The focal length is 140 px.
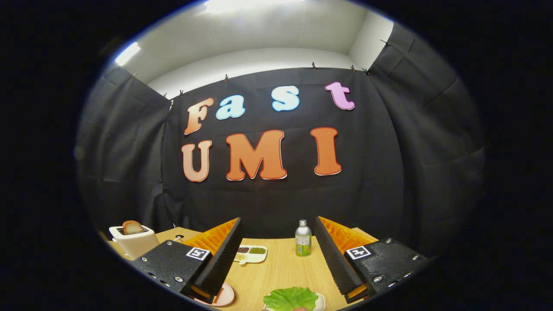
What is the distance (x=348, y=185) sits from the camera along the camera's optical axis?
2.451ft

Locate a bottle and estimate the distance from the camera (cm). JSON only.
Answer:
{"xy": [303, 238], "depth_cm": 43.1}

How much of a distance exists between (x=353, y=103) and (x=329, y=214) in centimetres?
88.9

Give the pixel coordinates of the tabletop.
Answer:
[281, 270]

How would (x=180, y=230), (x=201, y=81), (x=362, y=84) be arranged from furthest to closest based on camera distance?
(x=201, y=81) → (x=362, y=84) → (x=180, y=230)

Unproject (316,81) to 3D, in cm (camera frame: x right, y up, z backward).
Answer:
(29.6, 74.7, -96.1)

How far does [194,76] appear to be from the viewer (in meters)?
1.44

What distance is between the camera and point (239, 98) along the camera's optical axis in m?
1.01

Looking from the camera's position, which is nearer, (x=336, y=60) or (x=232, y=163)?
(x=232, y=163)

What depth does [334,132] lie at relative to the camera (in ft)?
2.72

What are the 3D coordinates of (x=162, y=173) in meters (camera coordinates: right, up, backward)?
(-1.058, -0.127, -0.941)

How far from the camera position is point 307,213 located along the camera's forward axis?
746 mm

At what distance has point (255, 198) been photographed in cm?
80.6

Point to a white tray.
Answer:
[320,301]

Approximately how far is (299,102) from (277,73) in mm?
478

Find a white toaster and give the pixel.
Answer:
(136,242)

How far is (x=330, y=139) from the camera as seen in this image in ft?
2.70

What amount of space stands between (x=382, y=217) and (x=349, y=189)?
346 millimetres

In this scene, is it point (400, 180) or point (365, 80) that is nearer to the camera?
point (400, 180)

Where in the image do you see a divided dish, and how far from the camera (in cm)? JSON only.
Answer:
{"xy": [251, 254], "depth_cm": 45.4}

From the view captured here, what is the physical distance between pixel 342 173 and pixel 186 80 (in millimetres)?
2398

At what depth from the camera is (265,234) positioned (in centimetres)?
74.8
